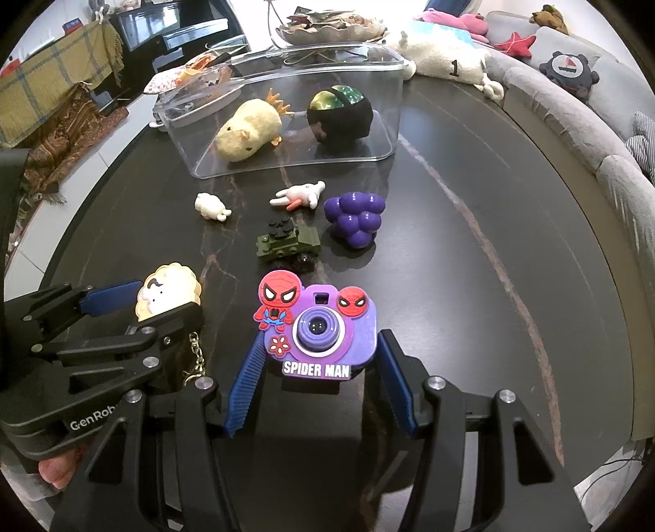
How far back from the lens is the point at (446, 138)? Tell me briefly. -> Depth: 24 cm.
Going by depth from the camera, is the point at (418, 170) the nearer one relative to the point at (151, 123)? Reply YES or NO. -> YES.
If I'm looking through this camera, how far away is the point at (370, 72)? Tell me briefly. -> Around 14 cm.
